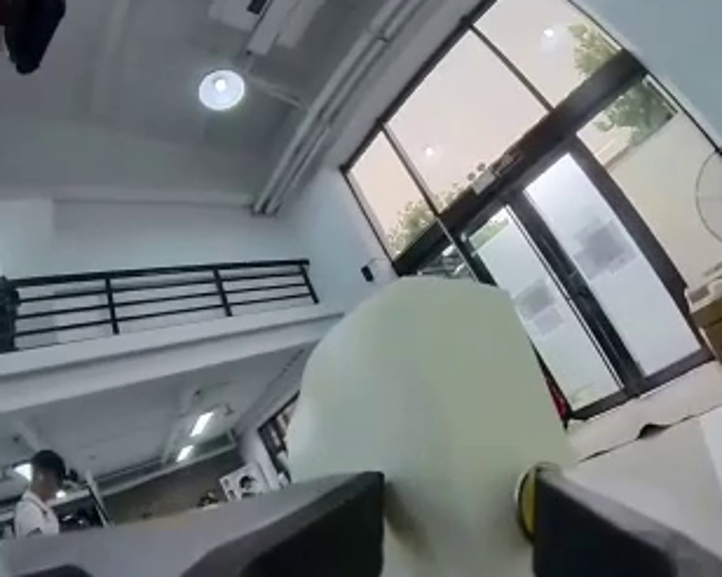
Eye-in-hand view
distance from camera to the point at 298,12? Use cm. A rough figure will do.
roughly 342 centimeters
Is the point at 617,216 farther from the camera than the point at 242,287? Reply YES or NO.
NO
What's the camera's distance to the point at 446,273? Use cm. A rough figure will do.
roughly 389 centimeters
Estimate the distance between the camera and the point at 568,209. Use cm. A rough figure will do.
roughly 283 centimeters
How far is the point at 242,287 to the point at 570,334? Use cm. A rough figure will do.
roughly 389 centimeters
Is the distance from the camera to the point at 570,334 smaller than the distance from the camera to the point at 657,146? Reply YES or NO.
NO
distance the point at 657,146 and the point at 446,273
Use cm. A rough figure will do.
roughly 250 centimeters
